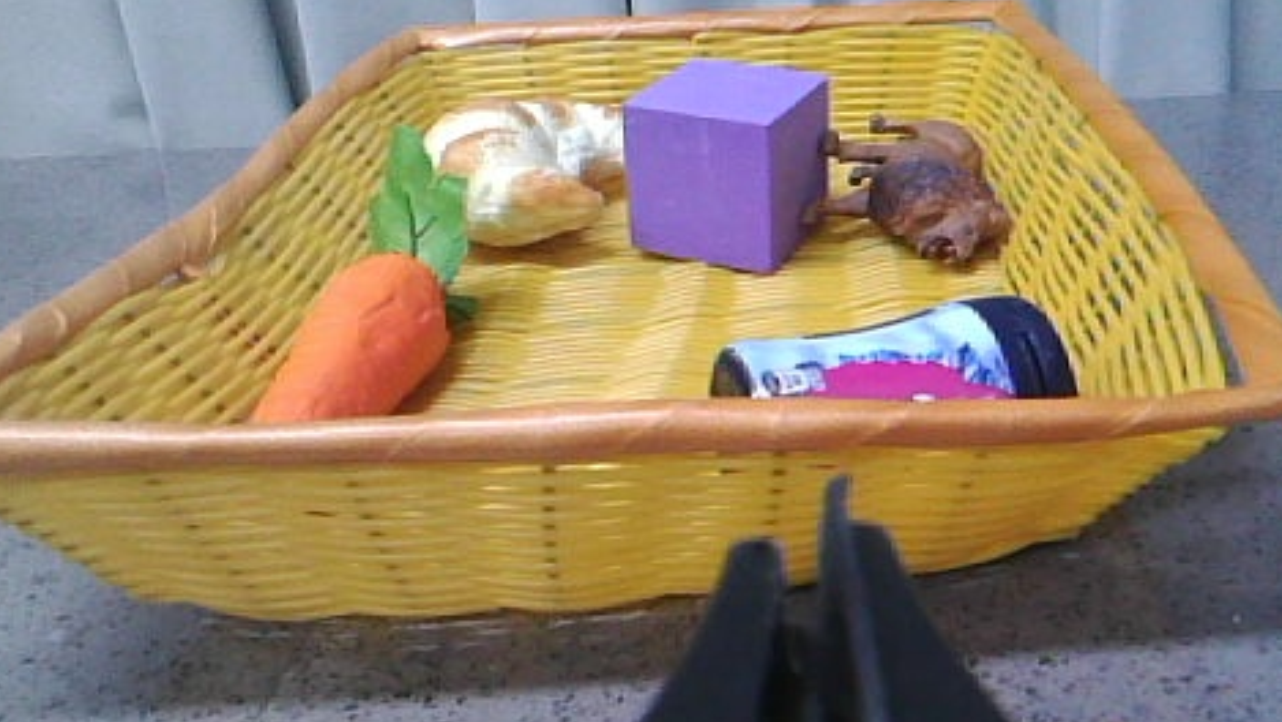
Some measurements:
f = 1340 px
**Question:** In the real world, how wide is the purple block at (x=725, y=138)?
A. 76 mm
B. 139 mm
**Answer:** A.

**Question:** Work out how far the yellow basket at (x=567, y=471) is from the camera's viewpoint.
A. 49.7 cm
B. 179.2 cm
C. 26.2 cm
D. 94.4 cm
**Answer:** C.

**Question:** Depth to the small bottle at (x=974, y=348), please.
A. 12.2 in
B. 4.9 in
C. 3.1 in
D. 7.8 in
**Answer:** A.

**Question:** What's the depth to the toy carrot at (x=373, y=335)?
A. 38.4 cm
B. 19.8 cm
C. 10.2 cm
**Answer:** A.

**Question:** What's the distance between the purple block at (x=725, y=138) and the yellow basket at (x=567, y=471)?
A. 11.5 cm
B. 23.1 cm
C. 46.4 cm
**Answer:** B.

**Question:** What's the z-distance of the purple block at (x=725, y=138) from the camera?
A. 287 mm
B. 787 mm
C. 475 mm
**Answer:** C.

